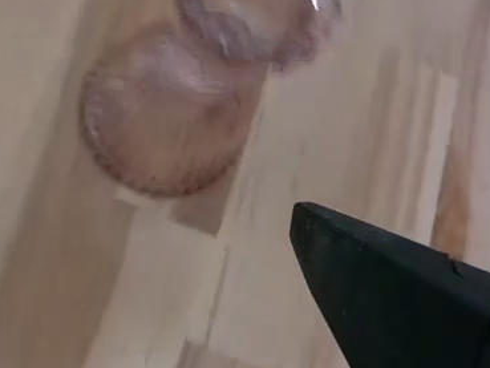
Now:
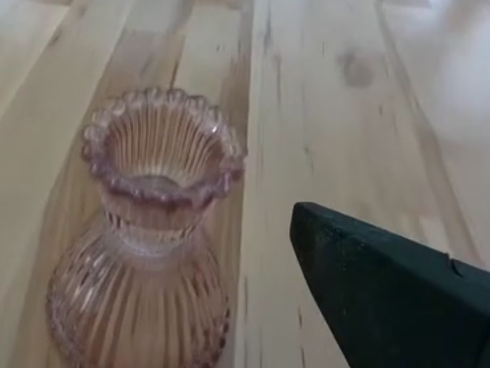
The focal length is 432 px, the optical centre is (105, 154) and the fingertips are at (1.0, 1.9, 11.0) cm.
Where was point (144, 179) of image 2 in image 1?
[219, 16]
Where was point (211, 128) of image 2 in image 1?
out of view
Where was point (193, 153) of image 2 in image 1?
[279, 4]
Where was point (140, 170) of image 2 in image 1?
[219, 1]
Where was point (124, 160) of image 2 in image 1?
out of view
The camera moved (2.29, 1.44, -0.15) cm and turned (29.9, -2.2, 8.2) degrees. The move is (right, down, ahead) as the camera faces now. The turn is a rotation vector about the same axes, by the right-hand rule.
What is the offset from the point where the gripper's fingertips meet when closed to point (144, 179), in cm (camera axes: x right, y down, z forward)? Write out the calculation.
Match in image 1: (219, 16)
Lens distortion: small
Corrected for the turn = (219, 16) rotated by (-29.9, 2.2, -8.2) degrees = (229, 230)
Shift in x = 229 - 144 = 85 px
Pixels from centre = 229 - 105 = 124 px
Depth = (focal length × move right - pixels from centre × move ahead) / shift = (432 × 2.29 - 124 × (-0.15)) / 85 = (989.28 - (-18.6)) / 85 = 1007.88 / 85 = 11.9 cm
Right of the camera = (x - centre x) × depth / focal length = (144 - 105) × 11.9 / 432 = 1.1 cm
Down from the camera = (y - centre y) × depth / focal length = (179 - 154) × 11.9 / 432 = 0.7 cm
From the fingertips = (right, down, depth) - fingertips = (1.1, 0.7, 11.9) - (1.0, 1.9, 11.0) = (0.1, -1.2, 0.9) cm
Would the fingertips close on that exact spot? maybe
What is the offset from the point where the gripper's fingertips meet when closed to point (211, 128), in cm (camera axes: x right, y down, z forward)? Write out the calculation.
Match in image 1: out of view, so can't triangulate
Depth by eye ≈ 10.6 cm
Right of the camera = (x - centre x) × depth / focal length = (211 - 105) × 10.6 / 432 = 2.6 cm
Down from the camera = (y - centre y) × depth / focal length = (128 - 154) × 10.6 / 432 = -0.6 cm
From the fingertips = (right, down, depth) - fingertips = (2.6, -0.6, 10.6) - (1.0, 1.9, 11.0) = (1.6, -2.5, -0.4) cm
Would the fingertips close on that exact spot? no
